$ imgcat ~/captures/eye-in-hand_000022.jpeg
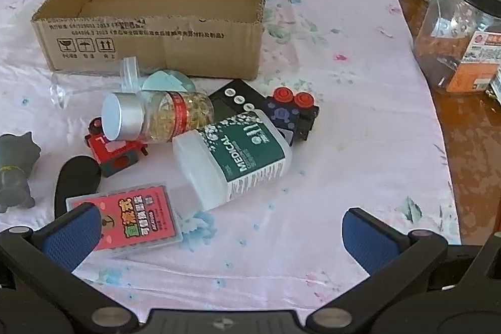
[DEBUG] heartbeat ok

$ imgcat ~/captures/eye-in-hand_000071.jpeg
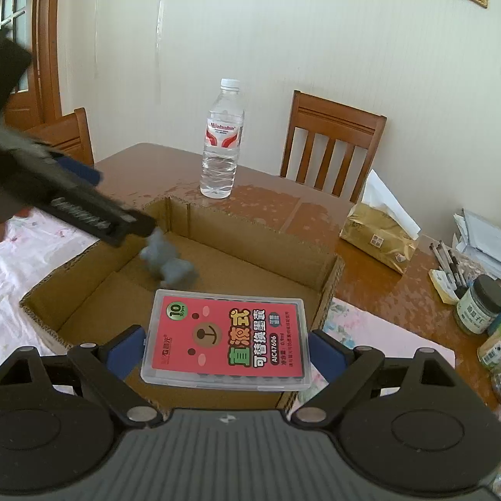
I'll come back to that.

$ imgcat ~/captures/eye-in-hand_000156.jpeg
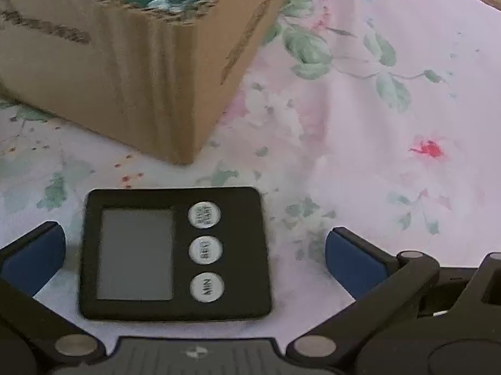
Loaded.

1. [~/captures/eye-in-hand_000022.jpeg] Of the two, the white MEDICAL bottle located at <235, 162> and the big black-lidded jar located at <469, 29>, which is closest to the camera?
Looks like the white MEDICAL bottle.
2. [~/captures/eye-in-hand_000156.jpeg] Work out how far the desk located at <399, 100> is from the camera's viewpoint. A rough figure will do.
Roughly 194 millimeters from the viewpoint.
